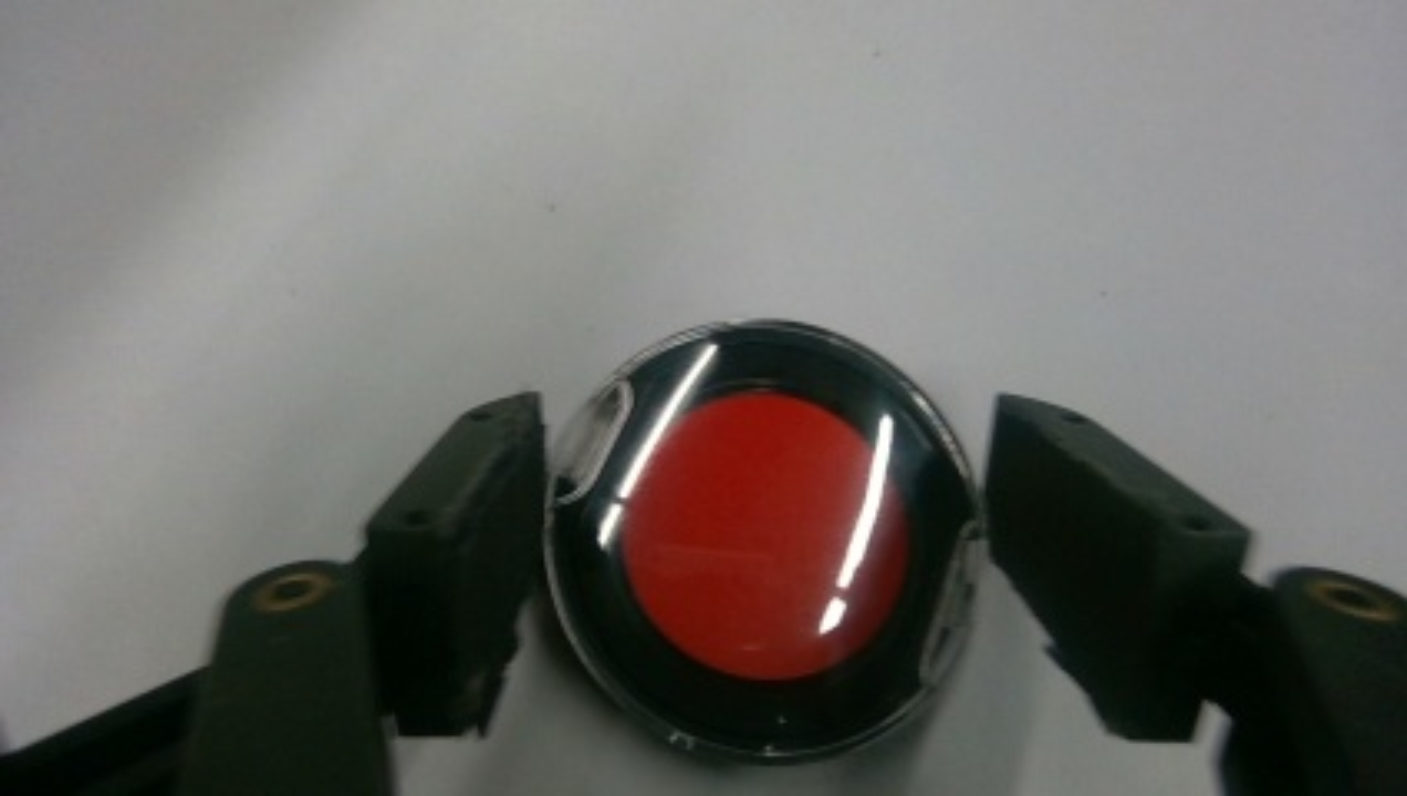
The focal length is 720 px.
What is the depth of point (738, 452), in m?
0.089
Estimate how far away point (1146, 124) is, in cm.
14.4
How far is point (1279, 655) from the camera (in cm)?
5.8
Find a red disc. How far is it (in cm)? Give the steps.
Position in the image: (764, 522)
Edge pixels: (622, 535), (907, 535)
Span in the image = 907 - 622 = 285 px
True span: about 3.4 cm
Depth = focal length * true span / span in the image = 720 * 3.4 / 285 = 8.6 cm
